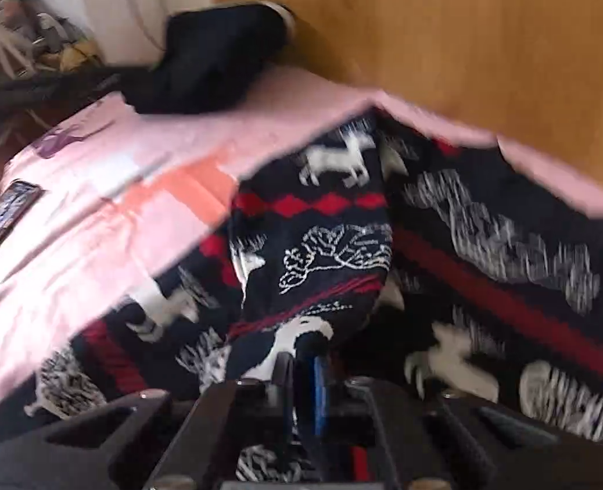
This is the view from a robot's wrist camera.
camera depth of point column 247, row 29	47.6cm
viewer distance to point column 249, row 24	47.4cm
sensor-to-point column 462, row 417 distance	7.6cm
point column 117, row 6 distance from point column 462, row 417	85.5cm
depth reading for point column 117, row 6	67.4cm
